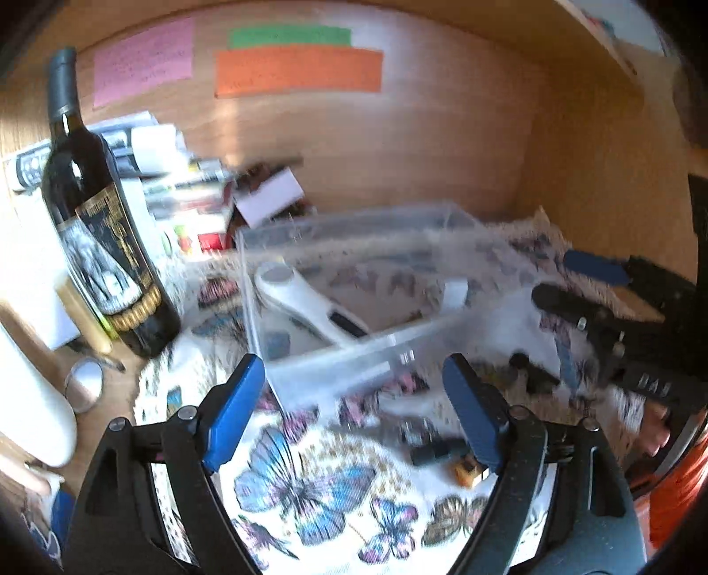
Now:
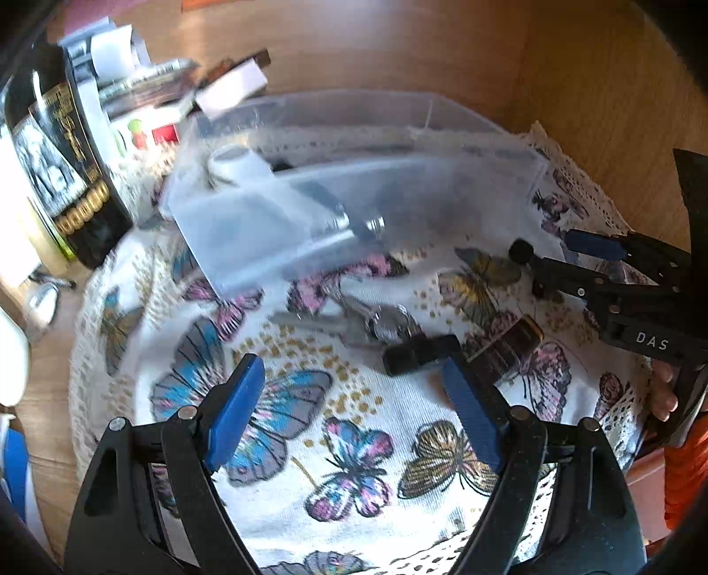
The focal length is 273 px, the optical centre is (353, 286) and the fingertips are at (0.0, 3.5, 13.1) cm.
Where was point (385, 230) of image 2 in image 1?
[414, 360]
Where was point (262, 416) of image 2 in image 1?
[326, 497]
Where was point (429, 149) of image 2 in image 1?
[445, 253]
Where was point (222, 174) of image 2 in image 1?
[271, 294]
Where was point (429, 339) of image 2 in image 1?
[444, 440]
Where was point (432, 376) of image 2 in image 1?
[445, 466]
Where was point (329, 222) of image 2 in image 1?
[369, 354]
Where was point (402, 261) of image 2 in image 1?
[424, 377]
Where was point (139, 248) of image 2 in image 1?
[198, 354]
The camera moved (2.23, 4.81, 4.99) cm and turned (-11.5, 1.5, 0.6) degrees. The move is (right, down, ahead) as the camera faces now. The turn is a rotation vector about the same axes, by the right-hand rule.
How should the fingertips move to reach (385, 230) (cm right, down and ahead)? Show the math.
Match in image 1: (414, 360)
Lens distortion: small
With the camera's turn undone = (414, 360) rotated by (11.5, -1.5, -0.6) degrees = (405, 303)
Disparity in y = 303 - 230 = 73 px
Pixels from centre = 303 - 286 = 17 px
Depth = (focal length * move down - pixels from centre * move ahead) / disparity = (273 * 4.81 - 17 * 4.99) / 73 = (1313.13 - 84.83) / 73 = 1228.3 / 73 = 16.8 cm
Right of the camera = (x - centre x) * depth / focal length = (385 - 353) * 16.8 / 273 = 2.0 cm
Down from the camera = (y - centre y) * depth / focal length = (230 - 286) * 16.8 / 273 = -3.4 cm
Offset = (right, down, depth) - fingertips = (2.0, -3.4, 16.8) - (0.0, 3.5, 13.1) = (2.0, -6.9, 3.7) cm
Would the fingertips close on that exact spot? no
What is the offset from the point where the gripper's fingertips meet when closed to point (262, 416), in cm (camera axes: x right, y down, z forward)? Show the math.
Match in image 1: (326, 497)
Lens distortion: too large to triangulate
Depth ≈ 11.2 cm
Right of the camera ≈ -4.3 cm
Down from the camera ≈ 6.1 cm
Offset = (right, down, depth) - fingertips = (-4.3, 6.1, 11.2) - (0.0, 3.5, 13.1) = (-4.3, 2.6, -1.9) cm
Would the fingertips close on that exact spot? no
